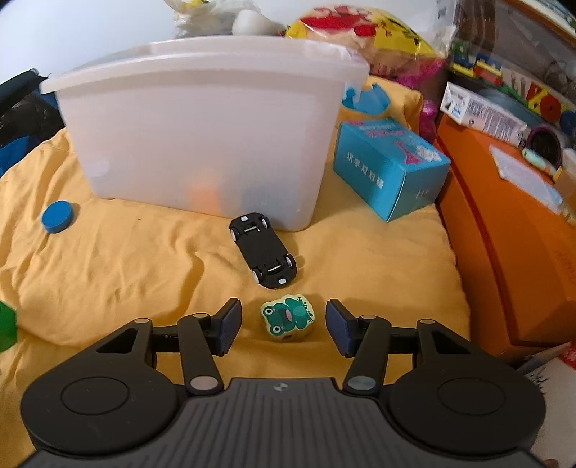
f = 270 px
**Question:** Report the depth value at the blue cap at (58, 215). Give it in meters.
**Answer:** 0.198

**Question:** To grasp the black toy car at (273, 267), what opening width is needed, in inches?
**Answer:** 1.1

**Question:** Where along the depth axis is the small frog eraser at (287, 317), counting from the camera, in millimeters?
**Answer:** 152

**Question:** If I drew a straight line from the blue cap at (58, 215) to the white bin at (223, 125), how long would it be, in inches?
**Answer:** 7.8

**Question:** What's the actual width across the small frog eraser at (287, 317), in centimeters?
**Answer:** 3.1

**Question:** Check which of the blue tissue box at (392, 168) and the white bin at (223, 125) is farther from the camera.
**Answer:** blue tissue box

